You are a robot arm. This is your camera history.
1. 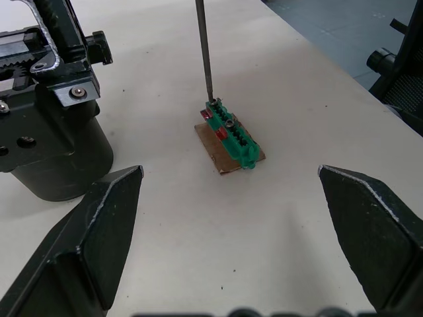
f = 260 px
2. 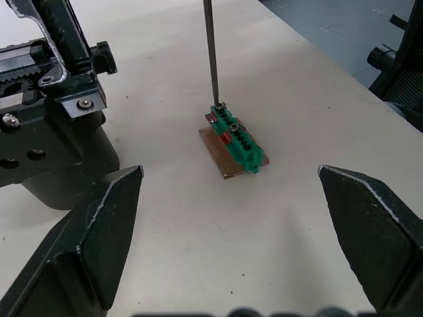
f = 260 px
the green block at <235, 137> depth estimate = 14.3 cm
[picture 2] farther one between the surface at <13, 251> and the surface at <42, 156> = The surface at <13, 251>
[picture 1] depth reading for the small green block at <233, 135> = 14.1 cm
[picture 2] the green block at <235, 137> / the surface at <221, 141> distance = 1.0 cm
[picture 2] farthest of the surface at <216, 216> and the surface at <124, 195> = The surface at <216, 216>
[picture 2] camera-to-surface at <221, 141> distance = 14.9 cm
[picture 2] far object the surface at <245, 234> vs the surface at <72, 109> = The surface at <245, 234>
